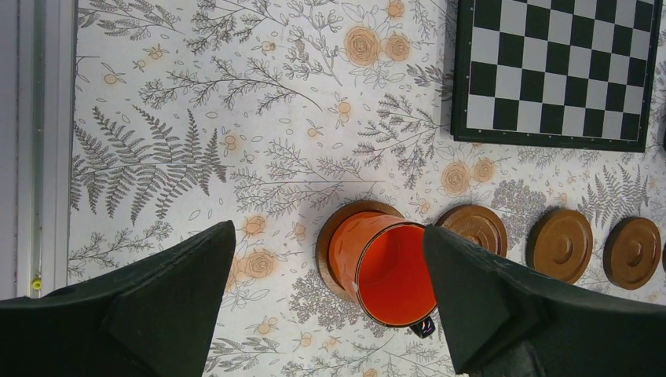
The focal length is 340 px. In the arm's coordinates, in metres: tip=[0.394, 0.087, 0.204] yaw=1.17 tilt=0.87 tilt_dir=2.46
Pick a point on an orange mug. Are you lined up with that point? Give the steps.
Orange mug: at (373, 262)
Going straight down, the gripper lands at: (271, 201)
Offset right in the image: about 0.104 m
Offset up in the image: about -0.067 m
Image right, in the arm's axes = (cos(yaw), sin(yaw)) = (cos(1.17), sin(1.17)) = (0.390, 0.921)
Image up, in the arm's axes = (-sin(yaw), cos(yaw)) = (-0.921, 0.390)
Move = offset right * image right + offset up * image up = 0.104 * (0.390, 0.921) + (-0.067) * (-0.921, 0.390) = (0.102, 0.070) m
Target = tip + move = (0.394, 0.087) + (0.102, 0.070) = (0.496, 0.157) m
Distance to move = sqrt(0.102^2 + 0.070^2) = 0.124 m
Lined up (within 0.02 m)? 0.124 >= 0.02, so no
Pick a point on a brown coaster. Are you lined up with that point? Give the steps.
Brown coaster: at (470, 220)
Going straight down, the gripper lands at: (271, 201)
Offset right in the image: about 0.230 m
Offset up in the image: about -0.027 m
Image right, in the arm's axes = (cos(yaw), sin(yaw)) = (cos(1.17), sin(1.17)) = (0.390, 0.921)
Image up, in the arm's axes = (-sin(yaw), cos(yaw)) = (-0.921, 0.390)
Move = offset right * image right + offset up * image up = 0.230 * (0.390, 0.921) + (-0.027) * (-0.921, 0.390) = (0.115, 0.201) m
Target = tip + move = (0.394, 0.087) + (0.115, 0.201) = (0.509, 0.288) m
Distance to move = sqrt(0.115^2 + 0.201^2) = 0.232 m
Lined up (within 0.02 m)? 0.232 >= 0.02, so no
